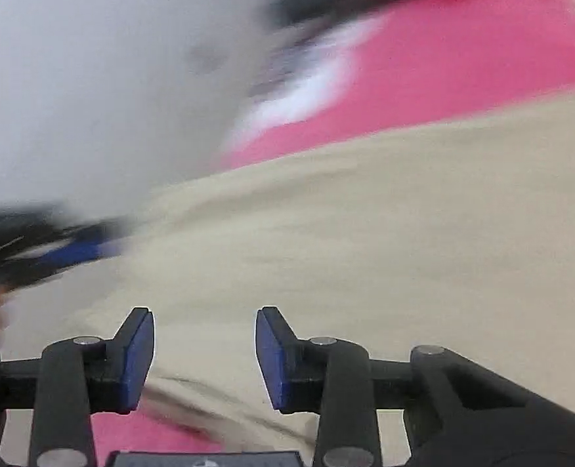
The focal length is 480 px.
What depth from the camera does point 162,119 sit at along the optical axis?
4.059 ft

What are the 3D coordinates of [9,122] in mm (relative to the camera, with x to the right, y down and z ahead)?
(-606, -243, 935)

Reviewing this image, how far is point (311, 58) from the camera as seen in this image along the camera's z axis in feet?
1.666

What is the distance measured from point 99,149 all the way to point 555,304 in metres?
1.100

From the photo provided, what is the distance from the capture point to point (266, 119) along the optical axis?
491 mm

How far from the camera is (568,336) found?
19.1 cm

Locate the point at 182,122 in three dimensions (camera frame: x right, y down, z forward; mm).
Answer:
(-282, -300, 1284)

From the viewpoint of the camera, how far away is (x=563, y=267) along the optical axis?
210mm

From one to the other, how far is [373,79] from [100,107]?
2.894 feet

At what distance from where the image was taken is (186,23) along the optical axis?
1269mm

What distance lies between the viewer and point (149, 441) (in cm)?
29.5

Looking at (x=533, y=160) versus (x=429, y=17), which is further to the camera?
(x=429, y=17)

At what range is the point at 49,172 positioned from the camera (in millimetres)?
1019

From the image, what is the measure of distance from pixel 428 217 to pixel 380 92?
169 mm

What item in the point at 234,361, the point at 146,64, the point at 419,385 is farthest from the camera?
the point at 146,64

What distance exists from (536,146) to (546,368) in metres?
0.124

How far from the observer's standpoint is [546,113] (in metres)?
0.278

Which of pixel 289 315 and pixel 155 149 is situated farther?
pixel 155 149

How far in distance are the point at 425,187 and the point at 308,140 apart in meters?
0.161

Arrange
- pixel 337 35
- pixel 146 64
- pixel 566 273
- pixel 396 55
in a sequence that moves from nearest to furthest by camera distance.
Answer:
pixel 566 273, pixel 396 55, pixel 337 35, pixel 146 64

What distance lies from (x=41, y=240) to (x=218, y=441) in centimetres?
19.5

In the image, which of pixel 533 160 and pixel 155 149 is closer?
pixel 533 160

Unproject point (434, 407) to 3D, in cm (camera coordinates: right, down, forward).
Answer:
(2.4, 2.8, 7.2)
